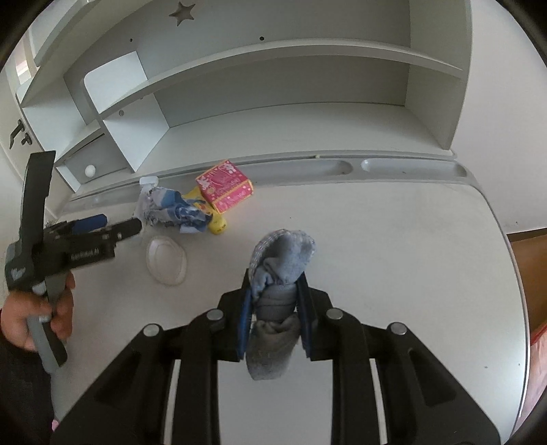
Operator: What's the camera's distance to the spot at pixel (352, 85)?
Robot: Its depth is about 285 mm.
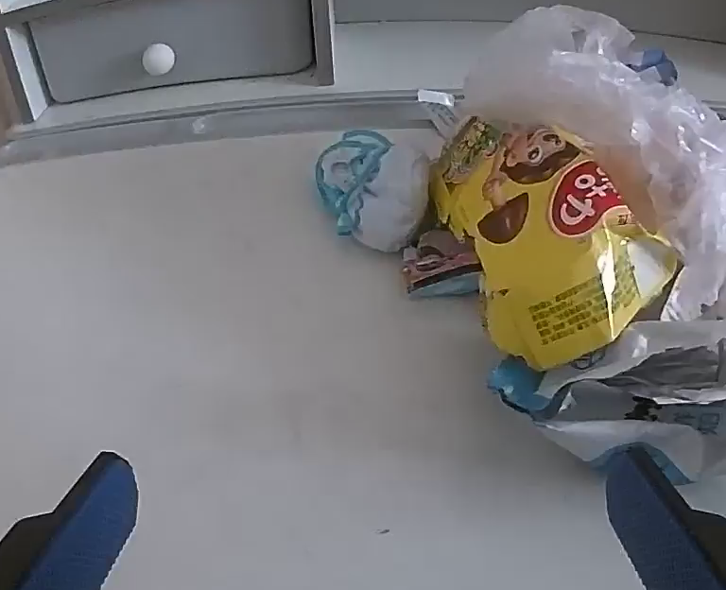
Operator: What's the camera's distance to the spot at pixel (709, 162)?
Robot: Its depth is about 195 mm.
